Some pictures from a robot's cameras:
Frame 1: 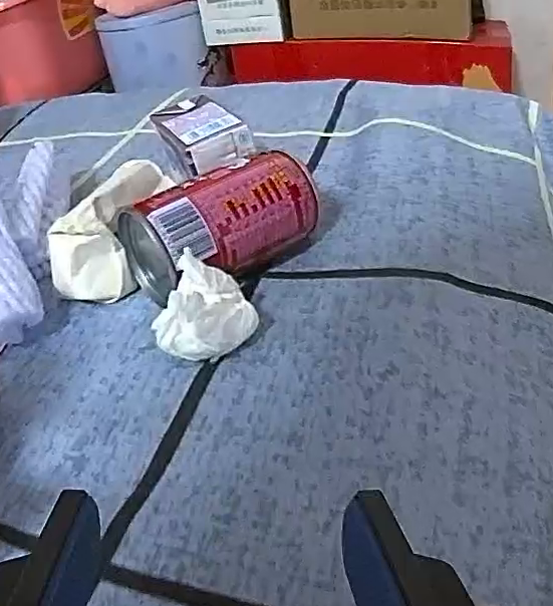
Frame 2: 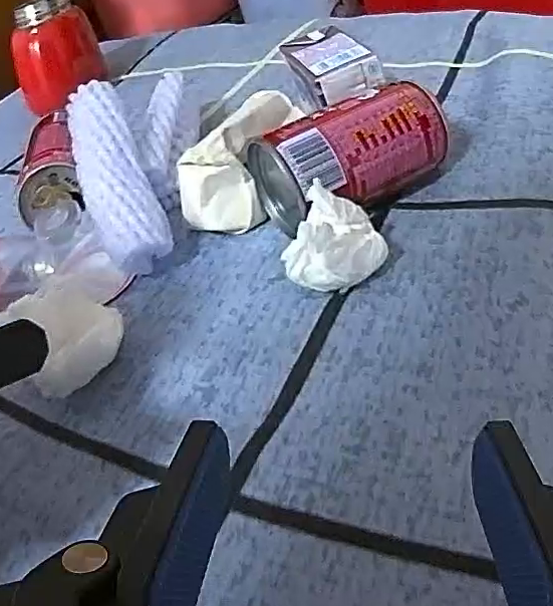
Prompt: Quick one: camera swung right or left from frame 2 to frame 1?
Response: right

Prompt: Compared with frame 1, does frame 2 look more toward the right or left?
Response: left

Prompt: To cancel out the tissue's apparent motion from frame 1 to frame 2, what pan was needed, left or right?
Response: right

